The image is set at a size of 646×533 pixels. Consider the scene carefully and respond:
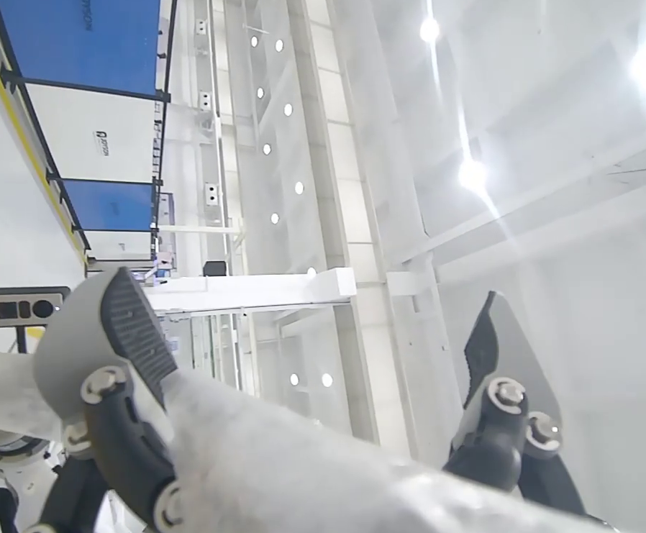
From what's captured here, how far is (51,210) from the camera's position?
337.4 centimetres

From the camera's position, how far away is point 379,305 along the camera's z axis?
5.819 meters

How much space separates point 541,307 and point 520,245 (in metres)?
0.802

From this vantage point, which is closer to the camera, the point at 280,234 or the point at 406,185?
the point at 406,185

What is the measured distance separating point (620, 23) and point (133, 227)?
233.53 inches

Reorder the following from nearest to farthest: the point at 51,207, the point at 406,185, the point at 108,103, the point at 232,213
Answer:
the point at 108,103 < the point at 51,207 < the point at 406,185 < the point at 232,213

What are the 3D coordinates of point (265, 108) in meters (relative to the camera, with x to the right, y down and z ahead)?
(-1.295, -3.581, 7.808)

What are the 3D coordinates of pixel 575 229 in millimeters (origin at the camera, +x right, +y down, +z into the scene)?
(2846, -421, 3874)

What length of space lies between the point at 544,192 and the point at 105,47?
4.455 m

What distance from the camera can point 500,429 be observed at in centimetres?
7.9

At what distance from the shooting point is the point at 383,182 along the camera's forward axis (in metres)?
5.964

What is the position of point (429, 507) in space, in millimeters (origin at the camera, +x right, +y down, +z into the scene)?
(19, 43, 60)

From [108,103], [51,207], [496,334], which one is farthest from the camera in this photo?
[51,207]

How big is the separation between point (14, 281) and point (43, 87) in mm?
1464

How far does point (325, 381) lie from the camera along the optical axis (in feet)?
21.746

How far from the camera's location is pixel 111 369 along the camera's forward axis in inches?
2.97

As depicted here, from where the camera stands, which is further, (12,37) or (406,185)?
(406,185)

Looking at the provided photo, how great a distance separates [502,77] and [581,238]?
219.2cm

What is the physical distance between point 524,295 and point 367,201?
2974 mm

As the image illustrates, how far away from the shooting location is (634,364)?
11.392 ft

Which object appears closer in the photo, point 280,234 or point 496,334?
point 496,334

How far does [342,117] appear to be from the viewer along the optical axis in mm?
6386

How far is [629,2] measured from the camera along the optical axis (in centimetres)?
316.2
